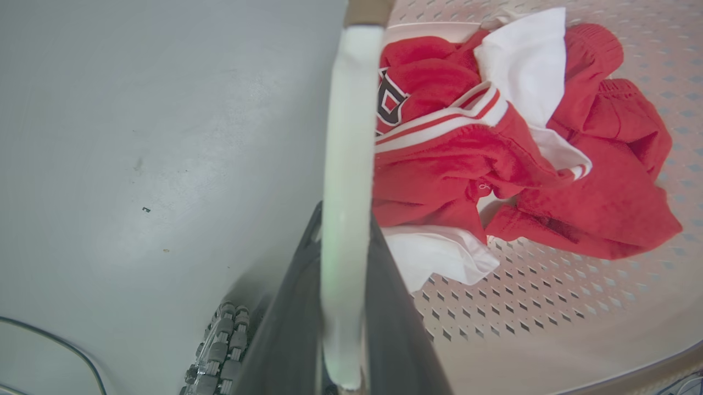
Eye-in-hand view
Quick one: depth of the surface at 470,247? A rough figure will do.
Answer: 23 cm
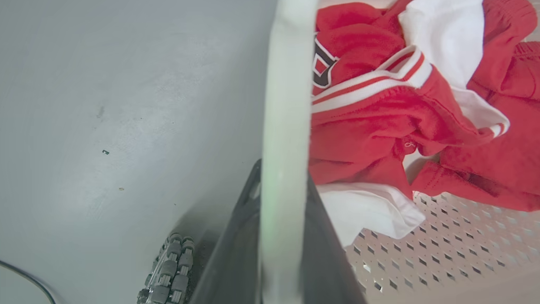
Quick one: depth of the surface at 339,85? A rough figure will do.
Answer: 21 cm
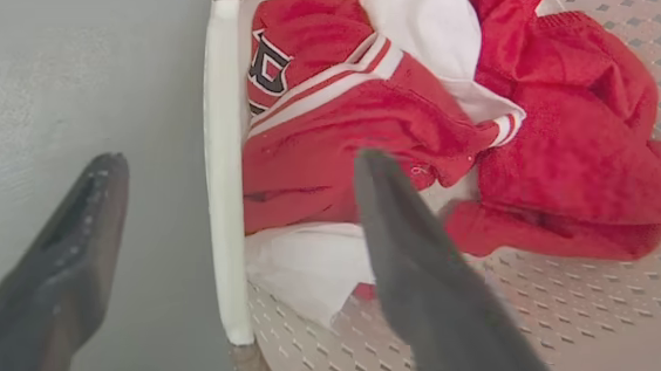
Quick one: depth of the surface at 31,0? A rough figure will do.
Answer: 36 cm
